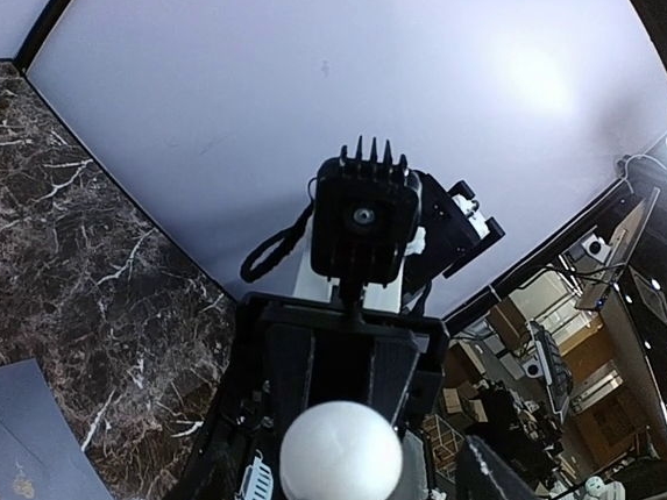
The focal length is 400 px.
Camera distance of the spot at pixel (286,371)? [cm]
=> 14.8 cm
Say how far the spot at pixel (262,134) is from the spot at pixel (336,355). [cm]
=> 55.8 cm
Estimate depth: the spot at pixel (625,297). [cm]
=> 492.7 cm
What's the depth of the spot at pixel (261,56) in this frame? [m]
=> 0.608 m
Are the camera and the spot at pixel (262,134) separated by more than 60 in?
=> no
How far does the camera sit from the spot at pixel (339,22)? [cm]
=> 57.9 cm
